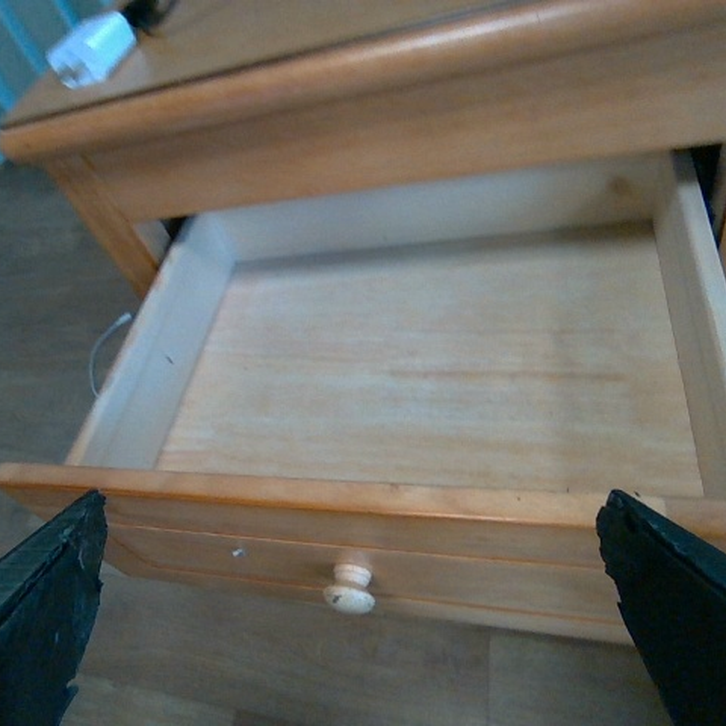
**What forward distance along the gripper's pointing direction separates the fingertips from the drawer located at (406, 381), in cm? No need to be exact. Digits only.**
28

**what's the side-to-side gap from the fingers to the drawer located at (406, 381)
[cm] No need to be exact. Digits only. Use signs: + is right.**
7

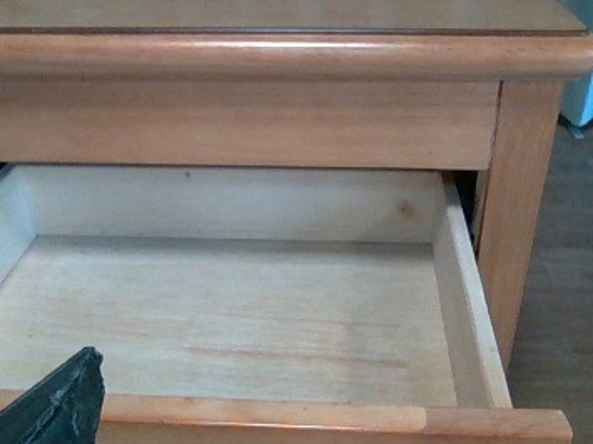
**What forward distance along the gripper's pointing direction separates the fingertips from the drawer located at (316, 441), in cm? No need to be exact. Digits only.**
11

